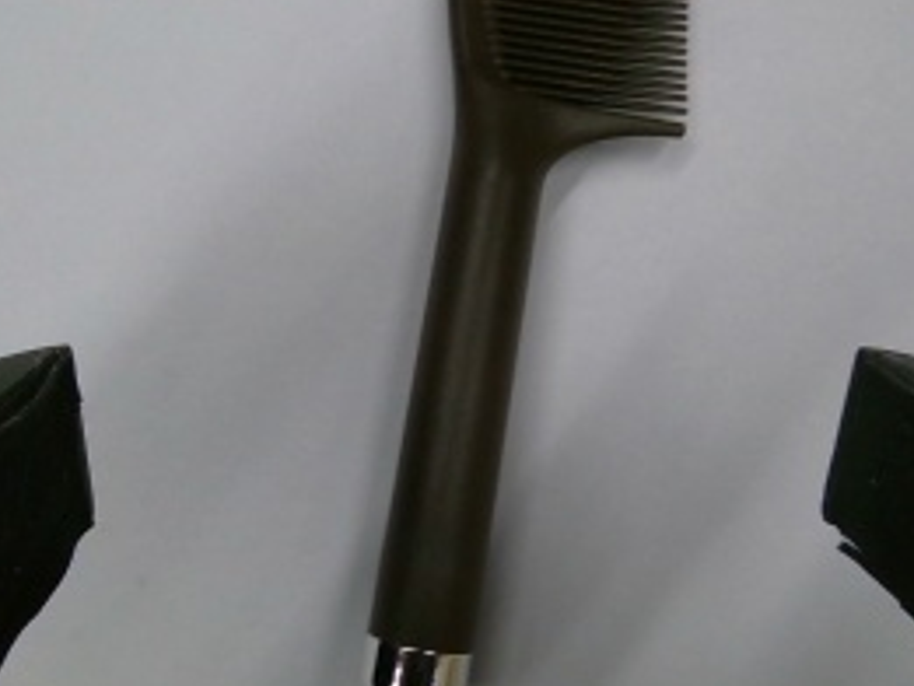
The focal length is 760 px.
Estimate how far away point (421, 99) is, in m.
0.164
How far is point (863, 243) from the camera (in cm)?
15.0
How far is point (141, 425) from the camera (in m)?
0.159
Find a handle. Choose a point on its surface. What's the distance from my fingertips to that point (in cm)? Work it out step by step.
Where the fingertips would meet: at (471, 421), depth: about 11.4 cm
Handle: at (435, 554), depth: about 13.4 cm
Forward = object depth - fingertip depth = 13.4 - 11.4 = 2.0 cm
Right of the fingertips: about -0.4 cm
Down from the fingertips: about 2.5 cm
Distance = sqrt(forward^2 + right^2 + down^2) = sqrt(2.0^2 + (-0.4)^2 + 2.5^2) = 3.2 cm
